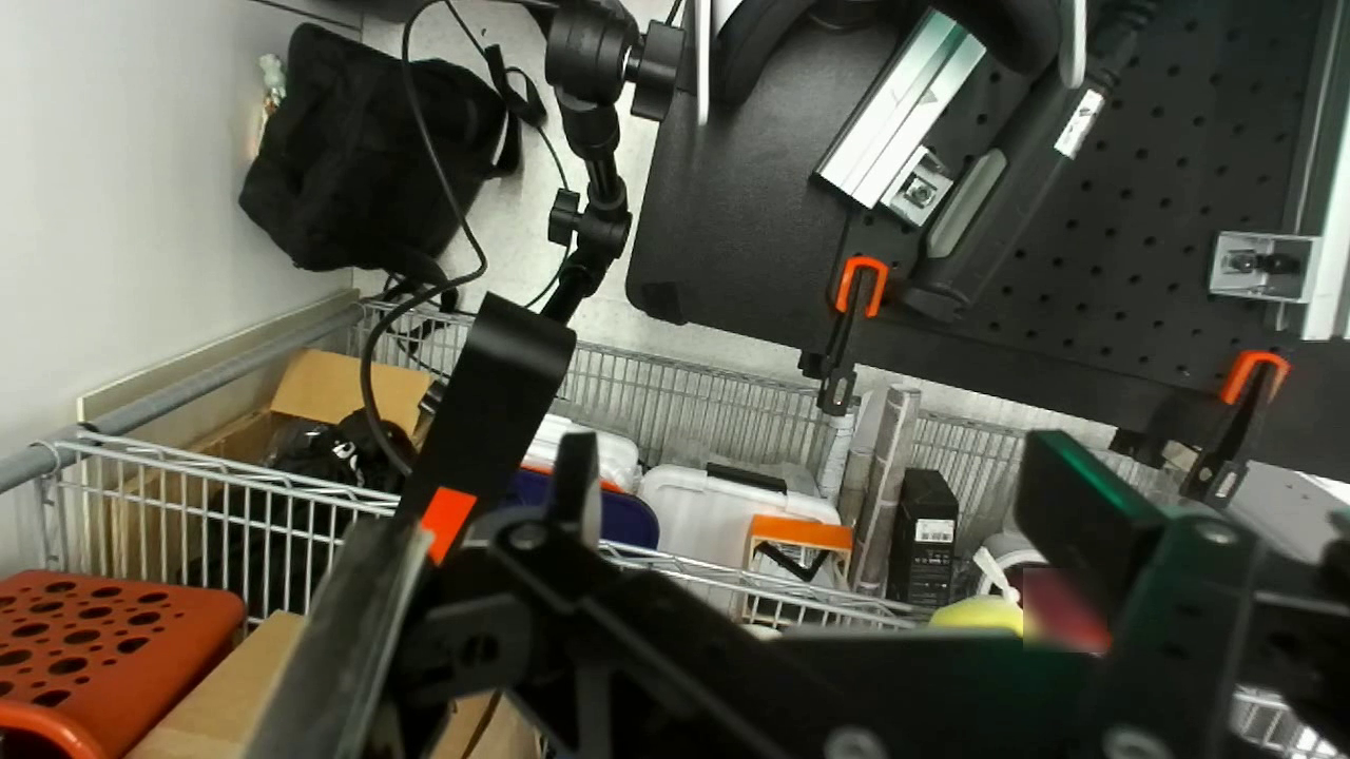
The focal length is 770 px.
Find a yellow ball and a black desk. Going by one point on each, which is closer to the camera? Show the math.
Yellow ball: pixel (975, 611), depth ~ 61.7 cm
Black desk: pixel (728, 244), depth ~ 54.7 cm
Depths: 54.7 < 61.7
Closer: black desk
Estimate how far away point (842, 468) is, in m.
1.261
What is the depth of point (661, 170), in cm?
53.9
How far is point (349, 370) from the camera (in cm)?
113.4
